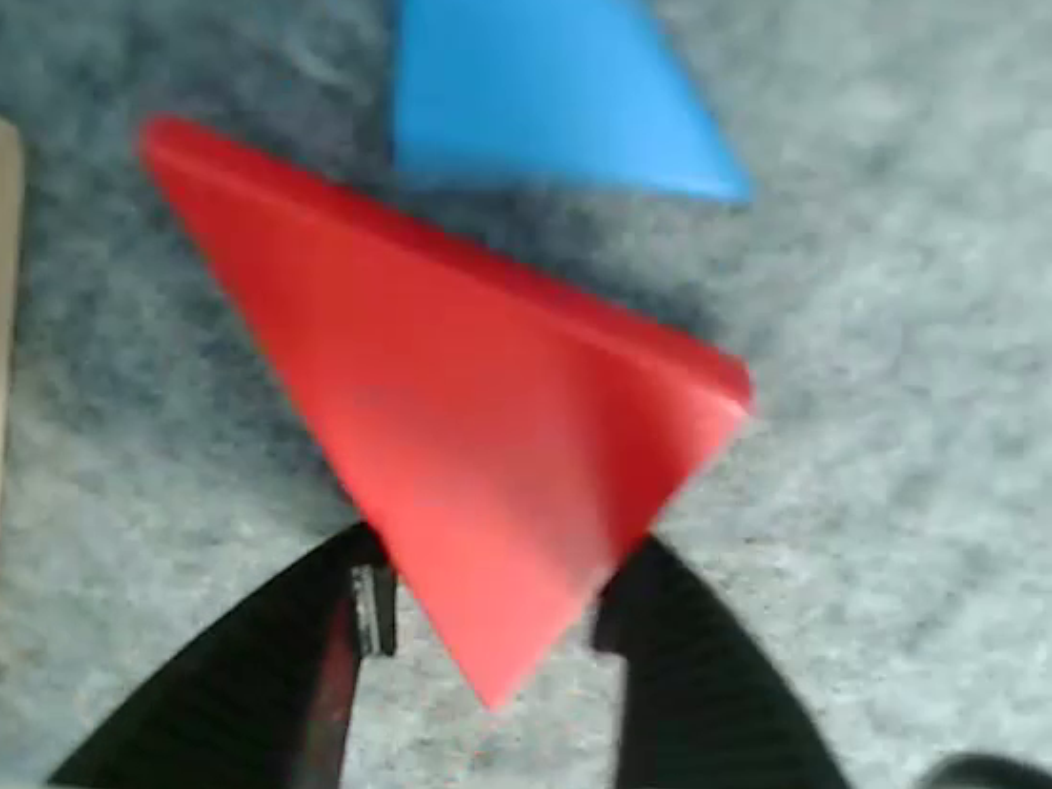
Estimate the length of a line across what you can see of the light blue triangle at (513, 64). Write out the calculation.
Physical span ≈ 2.7 cm
Endpoints: (393, 64), (683, 64)
Apparent span = 683 - 393 = 290 px
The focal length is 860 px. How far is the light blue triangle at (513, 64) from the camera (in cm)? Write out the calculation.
Distance from the camera = focal length * physical span / apparent span = 860 * 2.7 / 290 = 8.0 cm
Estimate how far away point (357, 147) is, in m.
0.088
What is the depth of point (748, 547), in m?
0.115
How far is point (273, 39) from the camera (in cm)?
8.2
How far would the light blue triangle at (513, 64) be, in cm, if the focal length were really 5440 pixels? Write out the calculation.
Distance from the camera = focal length * physical span / apparent span = 5440 * 2.7 / 290 = 50.6 cm
